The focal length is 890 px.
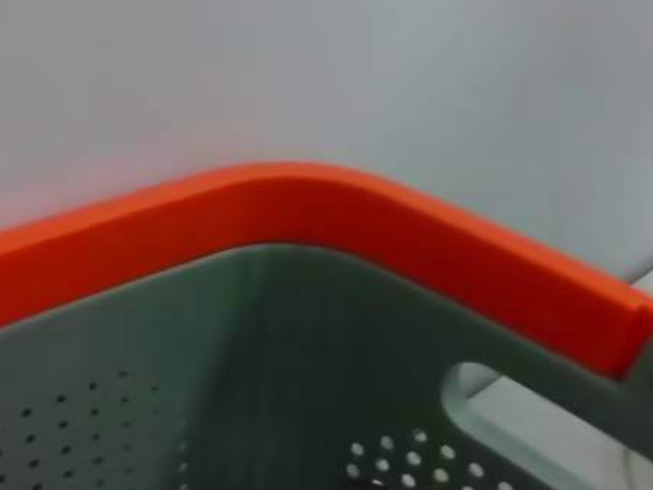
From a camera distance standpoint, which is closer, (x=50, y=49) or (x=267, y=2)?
(x=50, y=49)

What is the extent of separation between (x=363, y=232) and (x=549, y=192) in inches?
8.57

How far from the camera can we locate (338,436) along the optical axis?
29.8 cm

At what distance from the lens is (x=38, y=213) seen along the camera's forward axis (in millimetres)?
232

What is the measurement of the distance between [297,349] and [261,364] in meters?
0.01

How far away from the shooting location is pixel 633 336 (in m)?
0.22

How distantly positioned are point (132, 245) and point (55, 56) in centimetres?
5.5

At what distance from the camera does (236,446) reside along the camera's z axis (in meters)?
0.31

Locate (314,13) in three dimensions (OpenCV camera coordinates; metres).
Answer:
(-0.004, -0.070, 0.277)

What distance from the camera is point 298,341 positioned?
0.28 metres

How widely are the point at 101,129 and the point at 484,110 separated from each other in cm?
18.6

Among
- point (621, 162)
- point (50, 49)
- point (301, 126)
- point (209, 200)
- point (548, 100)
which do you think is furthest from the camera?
point (621, 162)

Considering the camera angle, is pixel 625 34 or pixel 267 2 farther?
pixel 625 34

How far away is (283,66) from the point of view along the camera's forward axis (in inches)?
10.89

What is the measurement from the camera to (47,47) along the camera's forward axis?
0.703 feet

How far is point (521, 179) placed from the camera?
1.398ft

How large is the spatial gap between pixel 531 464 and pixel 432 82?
0.486 ft

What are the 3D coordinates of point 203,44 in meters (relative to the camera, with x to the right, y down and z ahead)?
(-0.034, -0.055, 0.249)

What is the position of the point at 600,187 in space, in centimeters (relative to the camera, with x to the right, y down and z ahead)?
(14.7, -3.1, 49.6)

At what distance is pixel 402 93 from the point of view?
0.33 meters

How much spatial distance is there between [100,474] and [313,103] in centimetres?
13.7

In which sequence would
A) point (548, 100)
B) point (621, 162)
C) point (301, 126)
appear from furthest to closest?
point (621, 162) > point (548, 100) > point (301, 126)

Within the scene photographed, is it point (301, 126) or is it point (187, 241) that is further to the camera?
point (301, 126)
